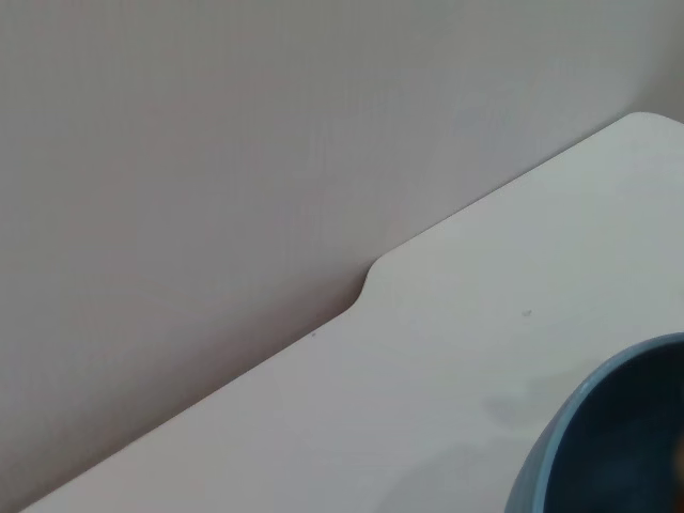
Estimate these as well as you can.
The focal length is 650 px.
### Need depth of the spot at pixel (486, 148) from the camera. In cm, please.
~47.6 centimeters.

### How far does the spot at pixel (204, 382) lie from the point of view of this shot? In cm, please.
~38.1 centimeters.

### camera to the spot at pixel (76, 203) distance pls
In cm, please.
~26.1 centimeters.

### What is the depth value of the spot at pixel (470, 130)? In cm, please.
~44.7 centimeters.

